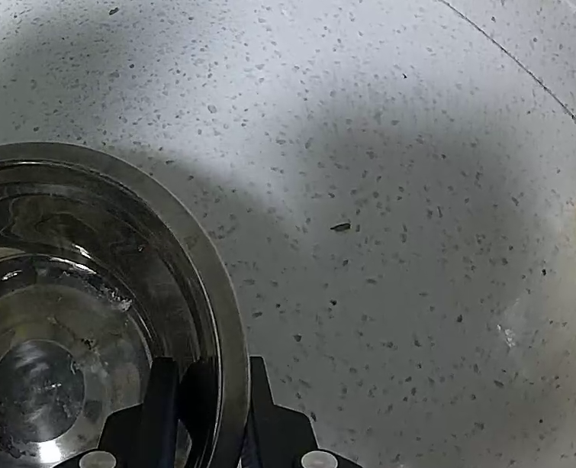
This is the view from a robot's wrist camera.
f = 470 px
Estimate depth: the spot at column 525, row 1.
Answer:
around 21.2 cm
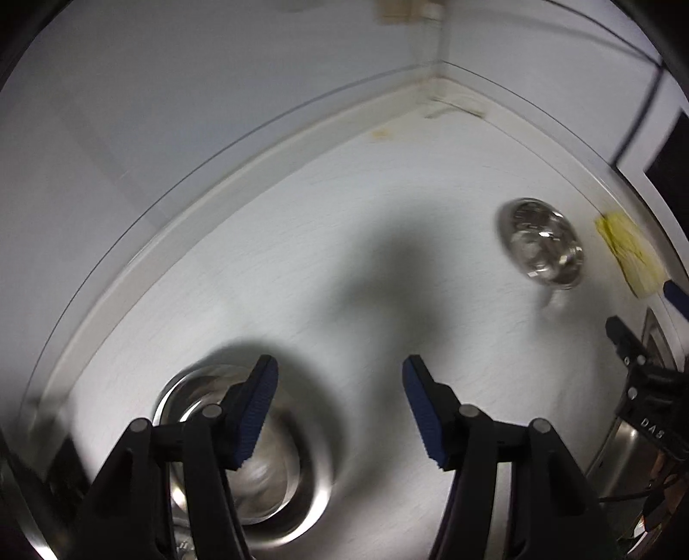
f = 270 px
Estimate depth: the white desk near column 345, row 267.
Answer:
around 24.3 cm
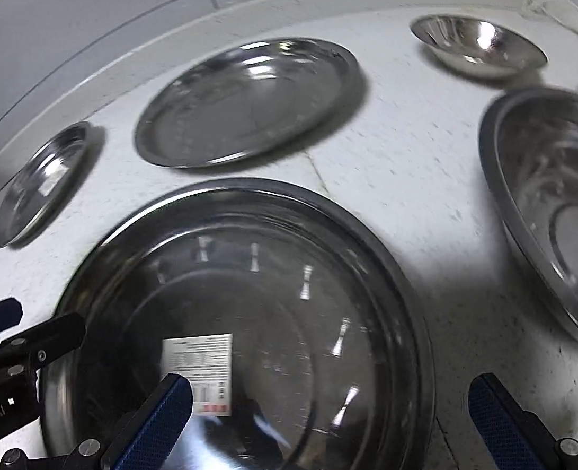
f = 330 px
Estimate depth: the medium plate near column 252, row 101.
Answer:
around 30.8 cm
